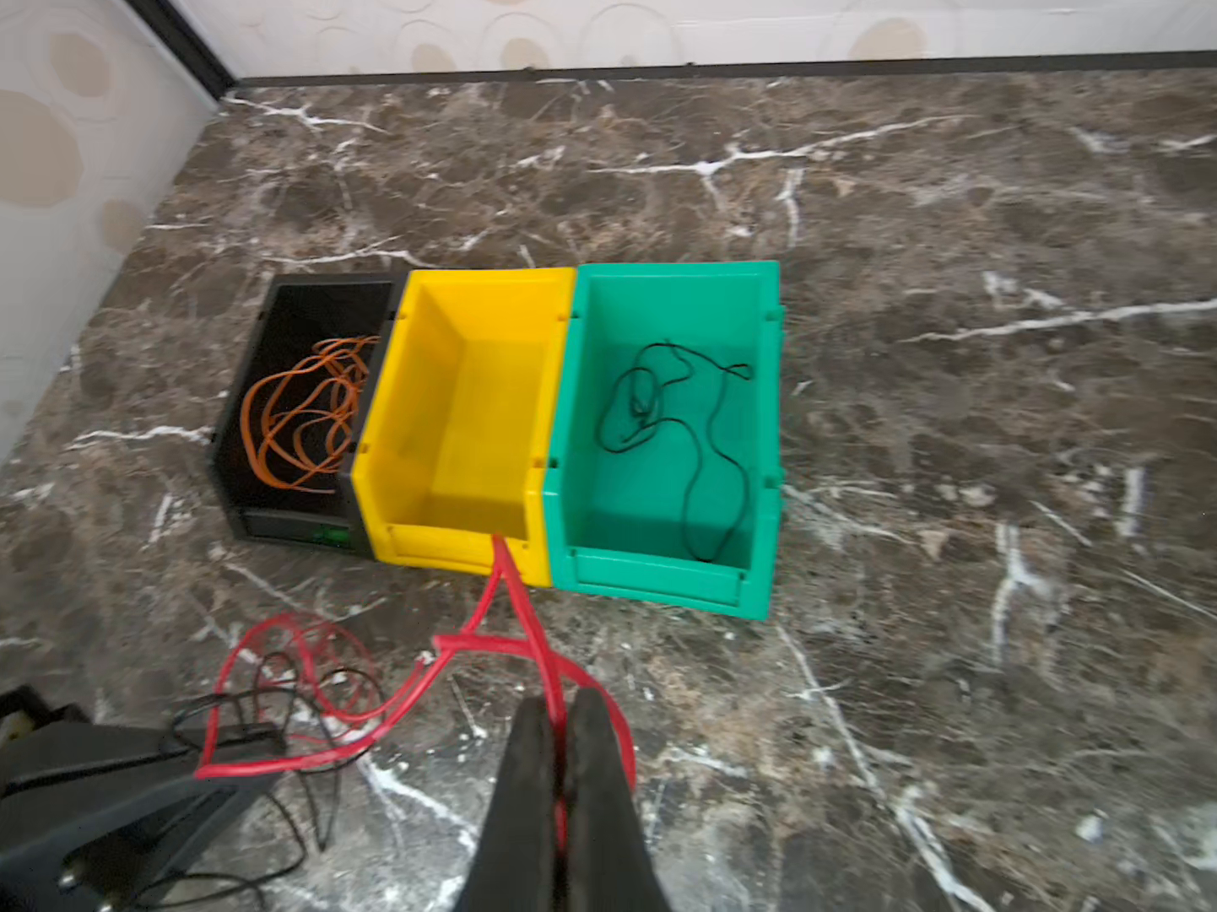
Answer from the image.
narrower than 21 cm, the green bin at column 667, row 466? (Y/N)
Y
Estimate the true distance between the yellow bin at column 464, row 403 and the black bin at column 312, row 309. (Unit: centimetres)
14.4 cm
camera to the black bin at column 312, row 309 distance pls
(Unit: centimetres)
44.9 cm
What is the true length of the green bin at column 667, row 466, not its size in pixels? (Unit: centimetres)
18.2 cm
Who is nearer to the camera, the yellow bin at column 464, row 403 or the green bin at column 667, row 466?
the green bin
